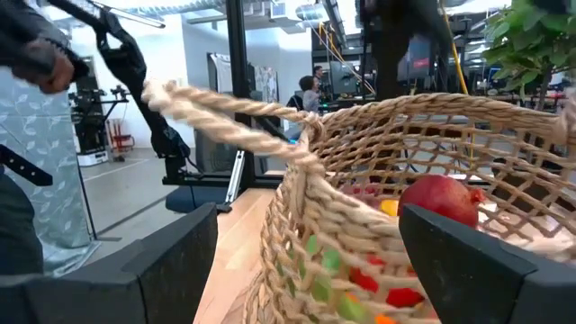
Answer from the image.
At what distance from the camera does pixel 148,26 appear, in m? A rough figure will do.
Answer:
4.75 metres.
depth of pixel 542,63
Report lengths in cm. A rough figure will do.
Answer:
49 centimetres.
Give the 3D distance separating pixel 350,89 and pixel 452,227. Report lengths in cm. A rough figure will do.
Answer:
438 centimetres.
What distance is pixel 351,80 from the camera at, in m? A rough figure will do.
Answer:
4.23 metres.
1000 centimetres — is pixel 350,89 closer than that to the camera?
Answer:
Yep.
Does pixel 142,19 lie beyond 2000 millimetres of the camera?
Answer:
Yep.
